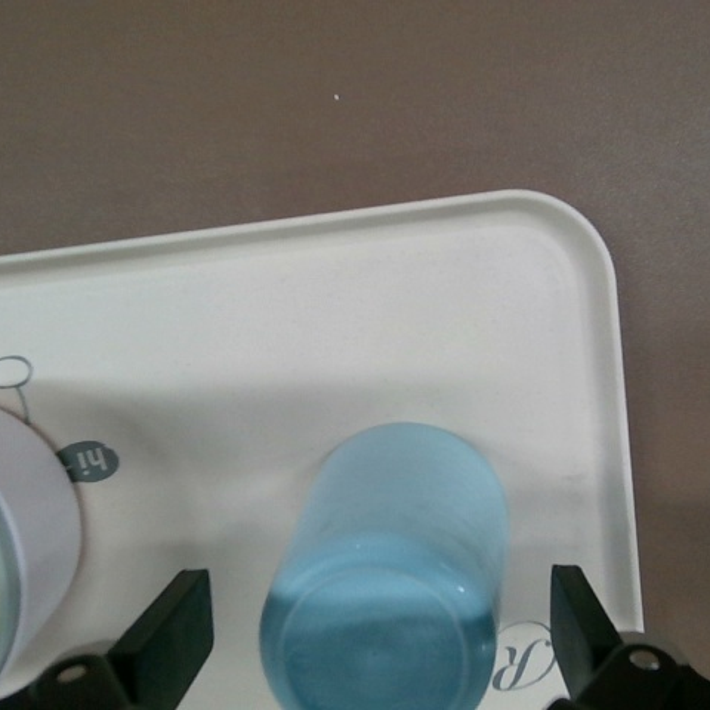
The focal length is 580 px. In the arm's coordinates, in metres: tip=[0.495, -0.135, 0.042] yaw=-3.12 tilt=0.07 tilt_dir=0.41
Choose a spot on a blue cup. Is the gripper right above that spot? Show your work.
Blue cup: at (386, 571)
Going straight down, the gripper lands at: (384, 578)
Error right in the picture ≈ 0.005 m
Error up in the picture ≈ 0.021 m
Picture right, in the arm's axes = (cos(yaw), sin(yaw)) = (cos(-3.12), sin(-3.12)) = (-1.000, -0.022)
Picture up, in the arm's axes = (-sin(yaw), cos(yaw)) = (0.022, -1.000)
Move = error right × picture right + error up × picture up = 0.005 × (-1.000, -0.022) + 0.021 × (0.022, -1.000) = (-0.005, -0.021) m
Target = tip + move = (0.495, -0.135) + (-0.005, -0.021) = (0.490, -0.156) m
Length of the move = √((-0.005)² + (-0.021)²) = 0.022 m
Lined up (within 0.02 m)? 0.022 ≥ 0.02, so no
